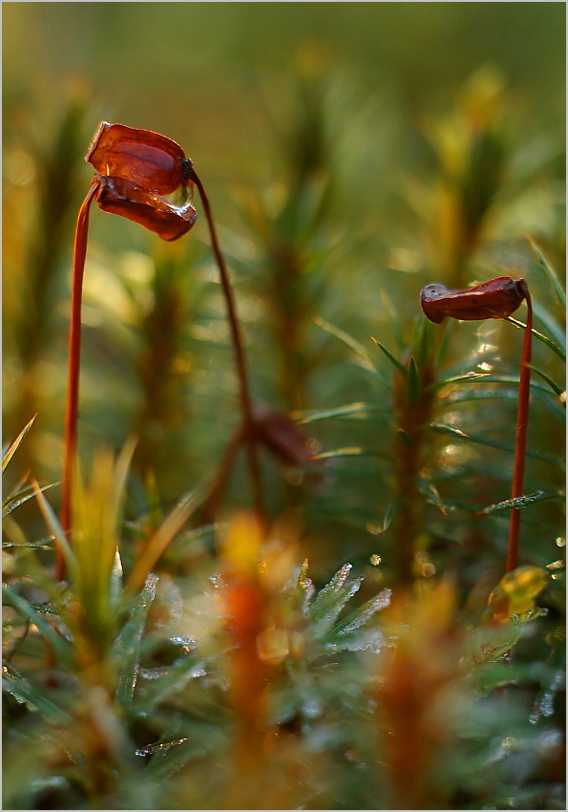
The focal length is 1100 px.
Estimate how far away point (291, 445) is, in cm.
6.9
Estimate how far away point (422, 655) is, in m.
0.04
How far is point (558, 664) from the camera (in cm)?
5.3
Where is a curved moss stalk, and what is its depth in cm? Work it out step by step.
Position in the image: (73, 362)
Opposite edges: (59, 577), (94, 179)
Apparent span = sqrt((94 - 59)**2 + (577 - 179)**2) = 400 px
Real span ~ 2.0 cm
Depth = focal length * real span / apparent span = 1100 * 2.0 / 400 = 5.5 cm
